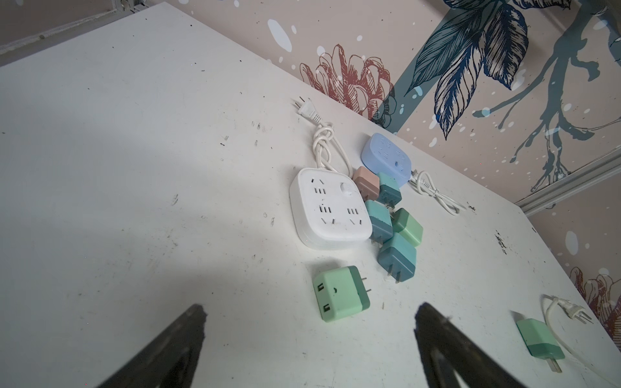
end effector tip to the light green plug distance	12.4 cm
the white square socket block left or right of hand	Right
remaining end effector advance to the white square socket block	16.0 cm
